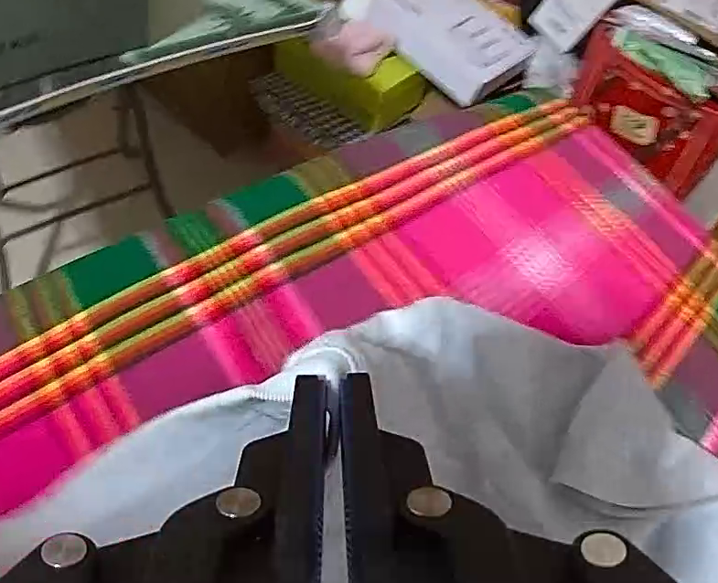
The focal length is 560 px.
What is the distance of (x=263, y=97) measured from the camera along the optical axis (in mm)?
1024

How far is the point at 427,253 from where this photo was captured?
25.7 cm

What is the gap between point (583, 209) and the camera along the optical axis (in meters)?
0.299

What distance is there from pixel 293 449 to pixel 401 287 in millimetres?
155

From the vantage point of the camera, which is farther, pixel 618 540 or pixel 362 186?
pixel 362 186

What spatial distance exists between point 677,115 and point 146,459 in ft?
2.903

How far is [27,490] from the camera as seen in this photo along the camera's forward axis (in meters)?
0.158

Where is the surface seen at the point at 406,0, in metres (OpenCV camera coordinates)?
(0.096, -0.551, 0.966)

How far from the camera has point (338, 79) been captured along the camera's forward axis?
3.146ft

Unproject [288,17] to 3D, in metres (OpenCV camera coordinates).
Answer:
(-0.077, -0.303, 0.570)

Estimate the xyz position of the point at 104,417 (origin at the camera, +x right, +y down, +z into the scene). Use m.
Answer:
(-0.088, 0.046, 0.180)

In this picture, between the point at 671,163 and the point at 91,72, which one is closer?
the point at 91,72

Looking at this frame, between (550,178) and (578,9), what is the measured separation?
2.491ft

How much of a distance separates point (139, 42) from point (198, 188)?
2.229ft

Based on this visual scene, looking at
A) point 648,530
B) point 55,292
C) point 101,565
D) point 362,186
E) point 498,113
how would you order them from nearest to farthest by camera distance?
point 101,565 → point 648,530 → point 55,292 → point 362,186 → point 498,113

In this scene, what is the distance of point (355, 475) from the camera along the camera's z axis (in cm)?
8.9

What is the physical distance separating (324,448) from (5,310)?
0.167m

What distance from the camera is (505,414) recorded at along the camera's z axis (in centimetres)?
20.0

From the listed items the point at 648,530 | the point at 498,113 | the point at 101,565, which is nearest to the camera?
the point at 101,565

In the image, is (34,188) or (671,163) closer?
(671,163)

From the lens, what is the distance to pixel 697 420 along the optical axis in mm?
232

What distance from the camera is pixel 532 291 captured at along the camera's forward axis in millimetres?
258

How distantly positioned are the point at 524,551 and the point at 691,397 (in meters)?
0.219
